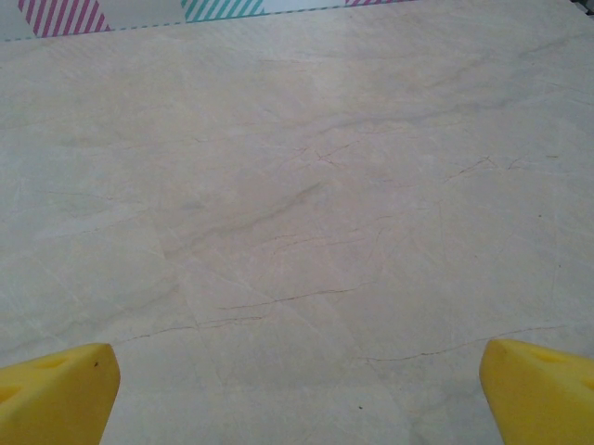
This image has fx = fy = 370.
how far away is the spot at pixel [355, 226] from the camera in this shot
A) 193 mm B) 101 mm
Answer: A)
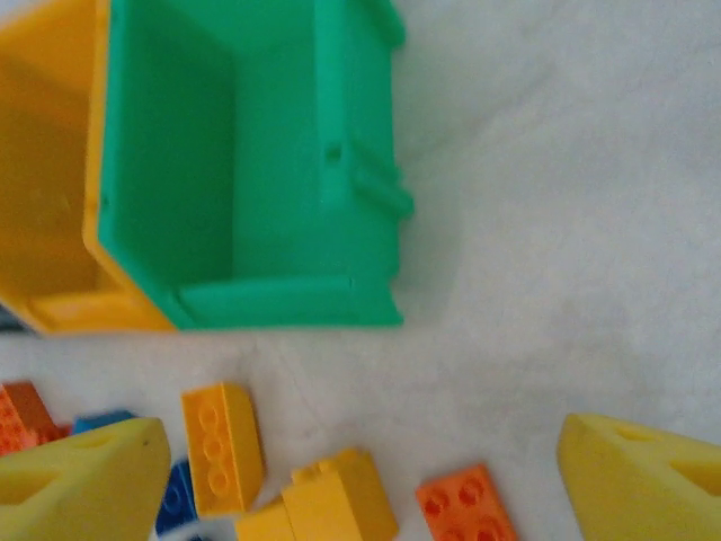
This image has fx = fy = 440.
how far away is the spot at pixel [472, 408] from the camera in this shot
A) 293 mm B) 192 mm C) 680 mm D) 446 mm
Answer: B)
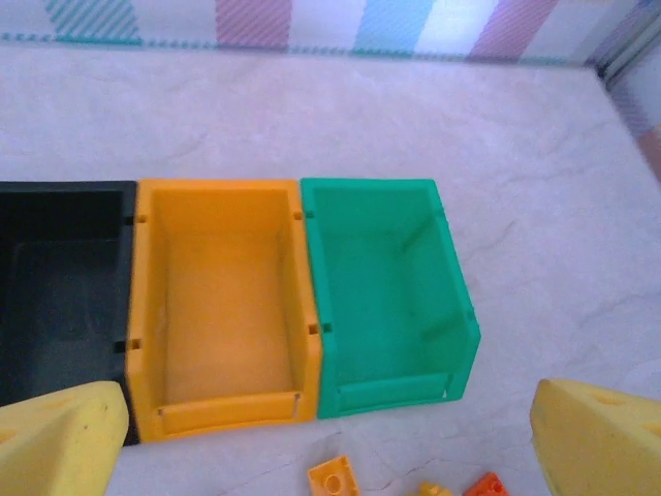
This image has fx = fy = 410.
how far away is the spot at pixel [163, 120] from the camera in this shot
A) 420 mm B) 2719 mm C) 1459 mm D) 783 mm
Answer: A)
